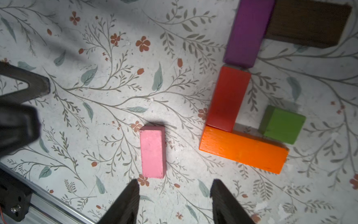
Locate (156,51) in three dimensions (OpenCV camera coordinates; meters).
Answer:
(-0.027, -0.066, 0.160)

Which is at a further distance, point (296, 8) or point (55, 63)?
point (55, 63)

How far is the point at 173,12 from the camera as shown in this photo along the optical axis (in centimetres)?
14.9

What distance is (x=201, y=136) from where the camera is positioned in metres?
0.161

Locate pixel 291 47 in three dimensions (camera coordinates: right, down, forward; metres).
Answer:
(0.114, -0.061, 0.139)

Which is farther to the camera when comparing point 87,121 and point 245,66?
point 87,121

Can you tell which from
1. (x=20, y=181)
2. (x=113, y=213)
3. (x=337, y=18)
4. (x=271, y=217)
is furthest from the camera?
(x=20, y=181)

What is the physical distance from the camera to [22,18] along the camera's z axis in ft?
0.587

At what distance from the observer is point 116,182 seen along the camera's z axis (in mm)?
206

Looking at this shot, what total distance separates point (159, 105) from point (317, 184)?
0.663 feet

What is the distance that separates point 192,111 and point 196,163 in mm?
64

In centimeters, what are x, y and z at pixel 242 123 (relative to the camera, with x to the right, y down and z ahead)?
(7.4, 1.2, 16.1)

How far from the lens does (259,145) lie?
5.87 inches

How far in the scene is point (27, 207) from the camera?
0.240 metres

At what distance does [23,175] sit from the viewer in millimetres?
233

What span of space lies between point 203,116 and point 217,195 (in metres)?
0.093

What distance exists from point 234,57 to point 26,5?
271 millimetres

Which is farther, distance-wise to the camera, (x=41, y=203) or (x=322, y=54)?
(x=41, y=203)

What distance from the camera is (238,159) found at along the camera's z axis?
0.512 ft

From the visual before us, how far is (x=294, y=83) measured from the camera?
14.5 cm

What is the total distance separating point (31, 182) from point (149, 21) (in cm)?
31.2

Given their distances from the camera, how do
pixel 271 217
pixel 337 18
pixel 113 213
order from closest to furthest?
pixel 113 213
pixel 337 18
pixel 271 217

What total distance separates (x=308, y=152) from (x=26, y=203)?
42.4cm
